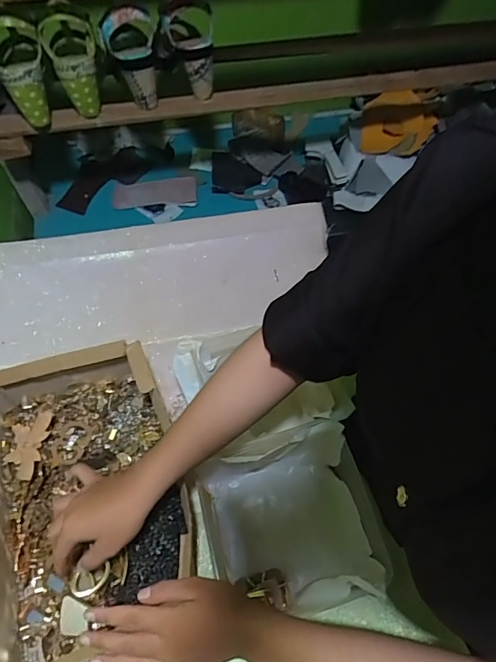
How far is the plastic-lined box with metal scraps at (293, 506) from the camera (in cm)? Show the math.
Edge pixels: (325, 420), (380, 597)
Actual span ≈ 22.7 cm
Span in the image = √((380 − 325)² + (597 − 420)²) = 185 px
Focal length ≈ 440 px
Distance = focal length × actual span ÷ span in the image = 440 × 22.7 ÷ 185 = 54.0 cm
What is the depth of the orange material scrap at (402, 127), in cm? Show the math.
Edge pixels: (358, 123), (438, 123)
Actual span ≈ 18.2 cm
Span in the image = 438 − 358 = 80 px
Distance = focal length × actual span ÷ span in the image = 440 × 18.2 ÷ 80 = 100.1 cm
